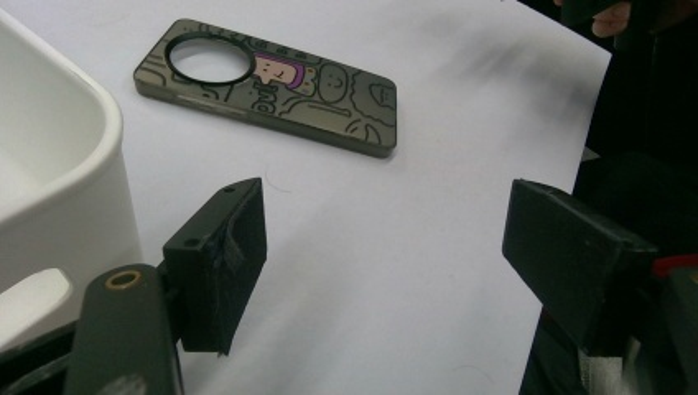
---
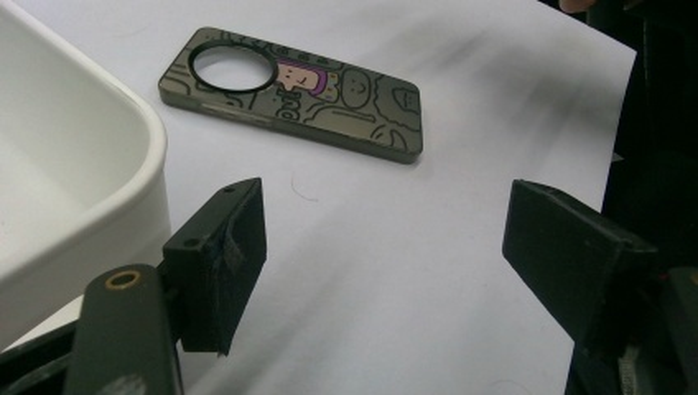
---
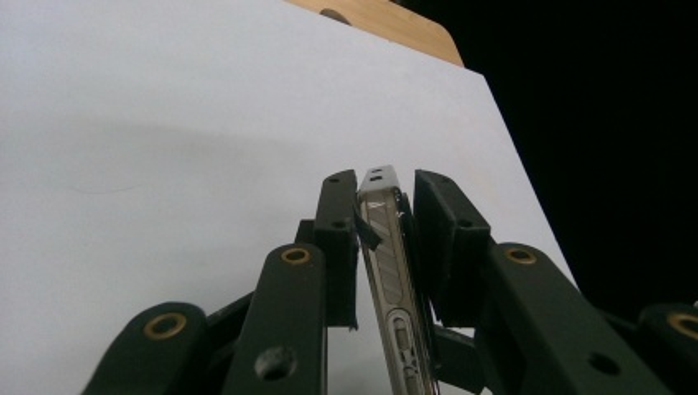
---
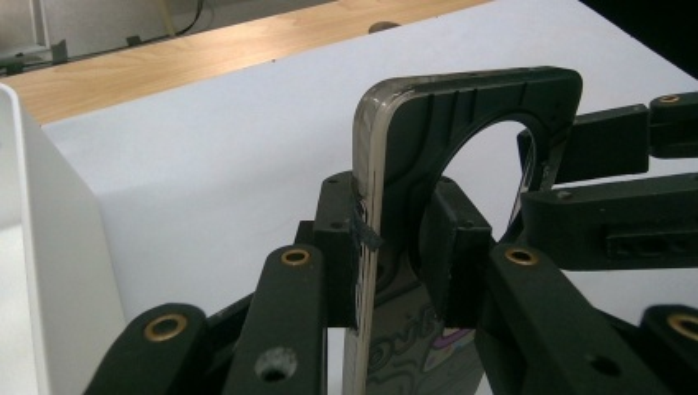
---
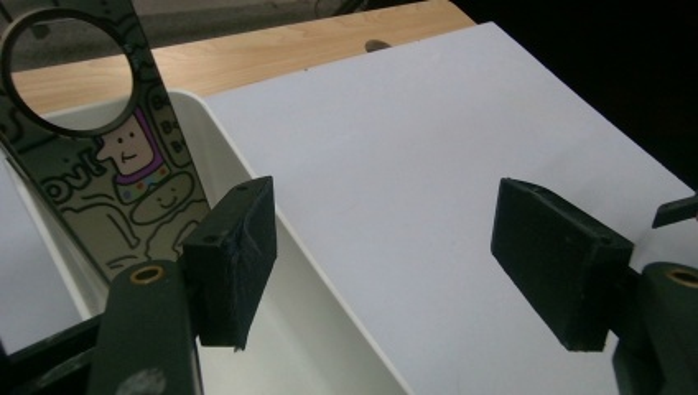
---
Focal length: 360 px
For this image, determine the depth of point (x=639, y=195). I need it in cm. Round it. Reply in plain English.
Point (x=639, y=195) sits about 46 cm away.
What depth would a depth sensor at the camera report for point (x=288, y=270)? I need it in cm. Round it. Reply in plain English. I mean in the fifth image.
21 cm.
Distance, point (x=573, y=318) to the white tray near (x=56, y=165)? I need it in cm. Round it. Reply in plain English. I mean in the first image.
Close to 17 cm.
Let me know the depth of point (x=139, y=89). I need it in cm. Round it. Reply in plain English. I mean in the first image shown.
Estimated at 21 cm.
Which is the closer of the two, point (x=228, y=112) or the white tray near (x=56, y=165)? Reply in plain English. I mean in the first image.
Looks like the white tray near (x=56, y=165).
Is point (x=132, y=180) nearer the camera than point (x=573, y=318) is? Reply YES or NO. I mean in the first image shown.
NO
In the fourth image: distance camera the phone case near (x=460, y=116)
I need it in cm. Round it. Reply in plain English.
Around 8 cm.
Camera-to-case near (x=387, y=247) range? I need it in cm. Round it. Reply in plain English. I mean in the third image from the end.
9 cm, roughly.
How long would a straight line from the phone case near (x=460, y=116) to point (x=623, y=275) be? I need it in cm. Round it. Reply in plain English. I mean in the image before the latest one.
Roughly 26 cm.
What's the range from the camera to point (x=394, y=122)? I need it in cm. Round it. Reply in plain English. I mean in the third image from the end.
It's about 33 cm away.
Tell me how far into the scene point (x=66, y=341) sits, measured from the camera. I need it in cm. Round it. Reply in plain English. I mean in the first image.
Estimated at 6 cm.
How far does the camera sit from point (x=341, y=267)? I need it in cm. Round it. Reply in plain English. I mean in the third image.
Roughly 8 cm.
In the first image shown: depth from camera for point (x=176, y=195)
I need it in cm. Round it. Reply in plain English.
Close to 18 cm.
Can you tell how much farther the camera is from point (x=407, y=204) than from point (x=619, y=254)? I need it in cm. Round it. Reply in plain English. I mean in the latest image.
28 cm.
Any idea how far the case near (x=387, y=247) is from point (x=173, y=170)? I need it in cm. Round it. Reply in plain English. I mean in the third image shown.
I get 15 cm.
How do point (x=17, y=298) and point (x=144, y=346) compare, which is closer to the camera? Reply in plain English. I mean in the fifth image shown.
Point (x=144, y=346) is the nearer one.
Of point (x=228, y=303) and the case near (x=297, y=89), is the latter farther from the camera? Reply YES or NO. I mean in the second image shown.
YES
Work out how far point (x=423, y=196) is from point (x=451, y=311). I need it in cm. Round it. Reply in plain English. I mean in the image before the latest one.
The distance is about 3 cm.
